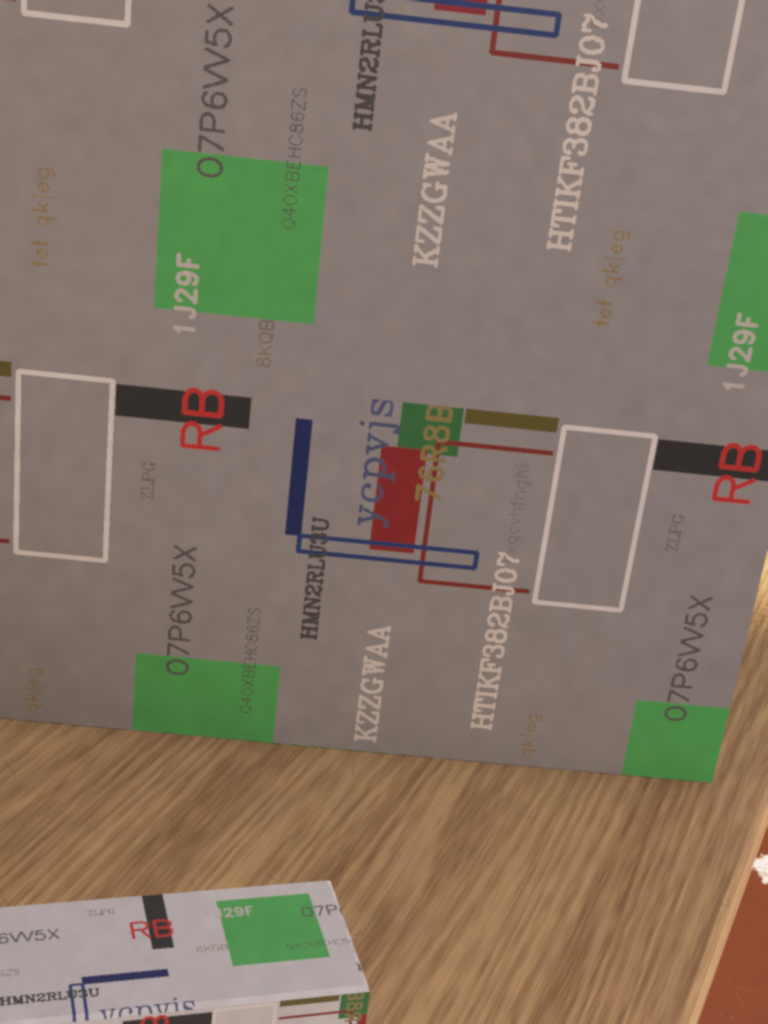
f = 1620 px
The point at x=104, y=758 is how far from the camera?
Its depth is about 43.7 centimetres.
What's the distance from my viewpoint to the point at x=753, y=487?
Looks like 41.8 centimetres.
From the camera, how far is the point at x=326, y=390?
Close to 40.6 centimetres.
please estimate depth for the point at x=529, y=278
The depth is 39.4 centimetres.
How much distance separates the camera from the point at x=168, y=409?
Close to 40.8 centimetres.
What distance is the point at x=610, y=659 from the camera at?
44.0 centimetres.
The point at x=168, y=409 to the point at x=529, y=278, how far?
Approximately 9.6 centimetres.
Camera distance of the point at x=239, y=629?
Looks like 43.6 centimetres.
